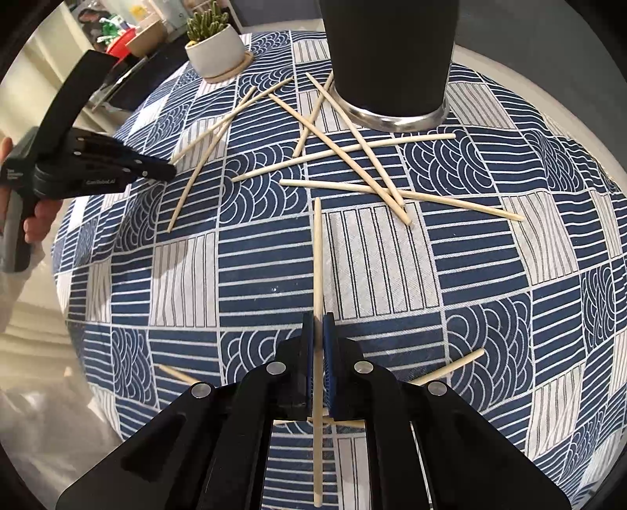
Please report the distance between the lens and the spot at (449, 280). [inches]
5.2 inches
the depth at the spot at (470, 246) (inches)?
5.3 inches
Guess how far the spot at (130, 237) is from the lens. [inches]
7.6 inches
Give me the depth of the spot at (307, 271). [inches]
5.9 inches
I'd like the distance from the camera to the spot at (503, 278). [inches]
4.9 inches
If I'm looking through this camera, how far away is the spot at (342, 218) (inches)?
6.1 inches
How far back from the lens is the spot at (221, 361) (inches)?
5.7 inches
